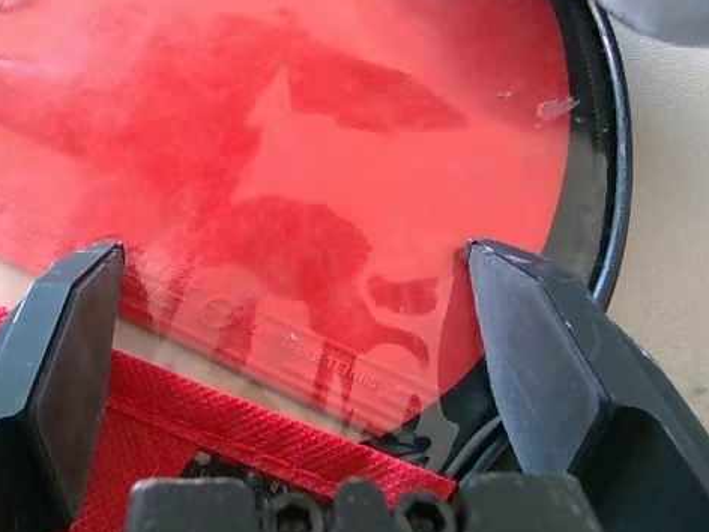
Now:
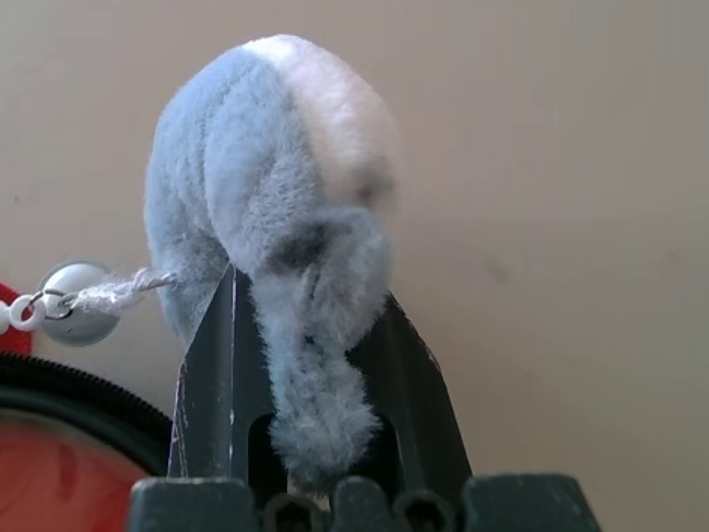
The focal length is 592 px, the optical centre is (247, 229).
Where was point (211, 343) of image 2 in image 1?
on the gripper
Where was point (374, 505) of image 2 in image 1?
on the gripper
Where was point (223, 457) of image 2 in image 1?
on the gripper
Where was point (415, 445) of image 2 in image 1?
on the gripper
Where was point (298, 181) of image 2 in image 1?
out of view
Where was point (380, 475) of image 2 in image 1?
on the gripper
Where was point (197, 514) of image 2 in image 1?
on the gripper
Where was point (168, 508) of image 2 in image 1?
on the gripper
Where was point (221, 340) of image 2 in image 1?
on the gripper
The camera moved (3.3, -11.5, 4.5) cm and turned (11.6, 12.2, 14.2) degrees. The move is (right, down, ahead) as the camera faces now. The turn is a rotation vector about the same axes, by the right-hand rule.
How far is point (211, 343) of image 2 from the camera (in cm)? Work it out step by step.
Same point in image 1: it moves with the camera, so can't triangulate
Depth by eye ~ 9.2 cm
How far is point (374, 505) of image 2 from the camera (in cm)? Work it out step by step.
Same point in image 1: it moves with the camera, so can't triangulate
Depth by eye ~ 6.2 cm
